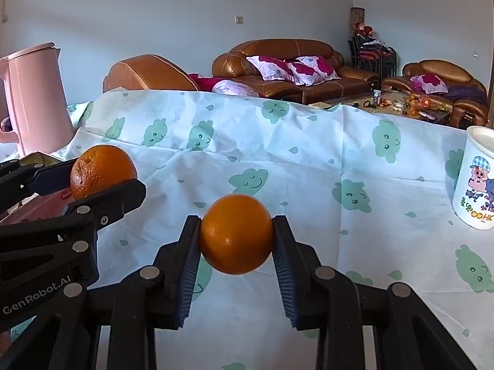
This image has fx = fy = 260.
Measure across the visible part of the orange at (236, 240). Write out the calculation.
Actual size: about 3.6 cm
Endpoints: (236, 194), (236, 274)
Apparent size = 274 - 194 = 80 px
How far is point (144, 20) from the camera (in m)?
2.193
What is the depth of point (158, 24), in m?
2.288
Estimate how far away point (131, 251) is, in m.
0.210
